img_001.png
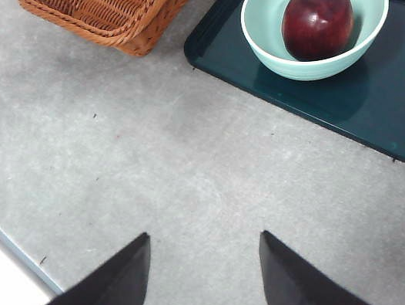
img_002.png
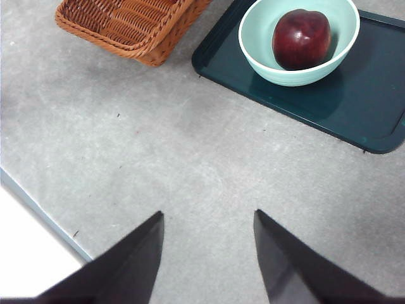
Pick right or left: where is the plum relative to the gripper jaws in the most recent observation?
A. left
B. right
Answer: B
